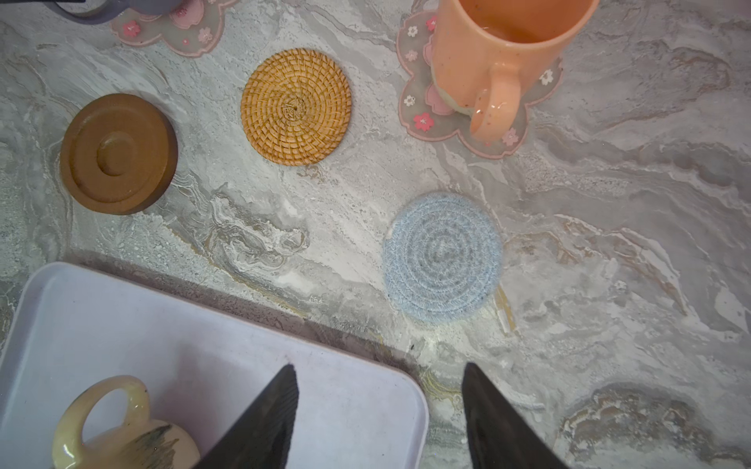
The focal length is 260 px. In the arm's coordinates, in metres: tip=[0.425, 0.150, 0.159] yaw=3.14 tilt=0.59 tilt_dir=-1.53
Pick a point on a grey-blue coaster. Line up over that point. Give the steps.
Grey-blue coaster: at (442, 245)
Going straight down, the gripper lands at: (382, 311)
Error right in the image ≈ 0.054 m
Error up in the image ≈ 0.056 m
Image right, in the arm's axes = (cos(yaw), sin(yaw)) = (cos(3.14), sin(3.14)) = (-1.000, 0.002)
Image up, in the arm's axes = (-sin(yaw), cos(yaw)) = (-0.002, -1.000)
Move = error right × image right + error up × image up = 0.054 × (-1.000, 0.002) + 0.056 × (-0.002, -1.000) = (-0.054, -0.056) m
Goal = tip + move = (0.425, 0.150) + (-0.054, -0.056) = (0.371, 0.094) m
Length of the move = √((-0.054)² + (-0.056)²) = 0.078 m
Lined up before the move (within 0.02 m)? 0.078 ≥ 0.02, so no
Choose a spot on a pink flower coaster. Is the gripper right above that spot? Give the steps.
Pink flower coaster: at (191, 26)
Going straight down, the gripper lands at: (382, 311)
Error right in the image ≈ -0.194 m
Error up in the image ≈ 0.263 m
Image right, in the arm's axes = (cos(yaw), sin(yaw)) = (cos(3.14), sin(3.14)) = (-1.000, 0.002)
Image up, in the arm's axes = (-sin(yaw), cos(yaw)) = (-0.002, -1.000)
Move = error right × image right + error up × image up = -0.194 × (-1.000, 0.002) + 0.263 × (-0.002, -1.000) = (0.193, -0.263) m
Goal = tip + move = (0.425, 0.150) + (0.193, -0.263) = (0.618, -0.113) m
Length of the move = √(0.193² + (-0.263)²) = 0.326 m
Lined up (within 0.02 m)? 0.326 ≥ 0.02, so no
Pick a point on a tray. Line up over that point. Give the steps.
Tray: at (95, 328)
Going straight down, the gripper lands at: (382, 311)
Error right in the image ≈ -0.270 m
Error up in the image ≈ -0.017 m
Image right, in the arm's axes = (cos(yaw), sin(yaw)) = (cos(3.14), sin(3.14)) = (-1.000, 0.002)
Image up, in the arm's axes = (-sin(yaw), cos(yaw)) = (-0.002, -1.000)
Move = error right × image right + error up × image up = -0.270 × (-1.000, 0.002) + (-0.017) × (-0.002, -1.000) = (0.270, 0.016) m
Goal = tip + move = (0.425, 0.150) + (0.270, 0.016) = (0.695, 0.166) m
Length of the move = √(0.270² + 0.016²) = 0.270 m
Lined up before the move (within 0.02 m)? 0.270 ≥ 0.02, so no
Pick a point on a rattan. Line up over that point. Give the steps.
Rattan: at (295, 104)
Going straight down, the gripper lands at: (382, 311)
Error right in the image ≈ -0.082 m
Error up in the image ≈ 0.180 m
Image right, in the arm's axes = (cos(yaw), sin(yaw)) = (cos(3.14), sin(3.14)) = (-1.000, 0.002)
Image up, in the arm's axes = (-sin(yaw), cos(yaw)) = (-0.002, -1.000)
Move = error right × image right + error up × image up = -0.082 × (-1.000, 0.002) + 0.180 × (-0.002, -1.000) = (0.082, -0.180) m
Goal = tip + move = (0.425, 0.150) + (0.082, -0.180) = (0.507, -0.030) m
Length of the move = √(0.082² + (-0.180)²) = 0.198 m
Lined up before the move (within 0.02 m)? 0.198 ≥ 0.02, so no
